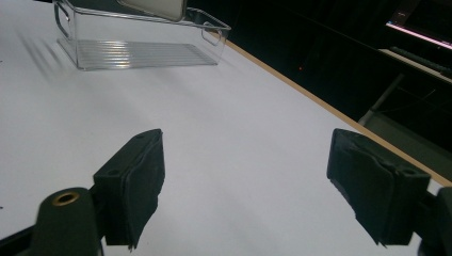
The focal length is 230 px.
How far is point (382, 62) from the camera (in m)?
0.971
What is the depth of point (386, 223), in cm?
7.1
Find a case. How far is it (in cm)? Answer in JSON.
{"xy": [112, 37], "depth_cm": 30.8}
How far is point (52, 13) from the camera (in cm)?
40.6
